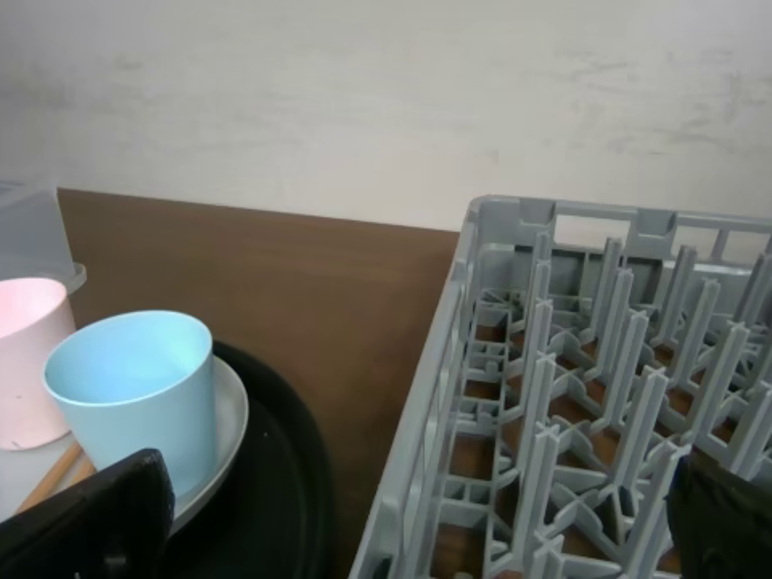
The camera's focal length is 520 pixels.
**Could a small rightward step, from the camera's view, help line the gripper up with the blue cup @ (129, 370)? Answer in JSON.**
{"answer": "no"}

**Does the blue cup @ (129, 370) lie within pixel columns width / 2 to width? Answer in JSON.**
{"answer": "no"}

**Suppose a fan blew on the plate @ (230, 393) from the side that faces away from the centre of the picture. Which way would it get pushed, left or right? Answer in JSON.**
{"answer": "right"}

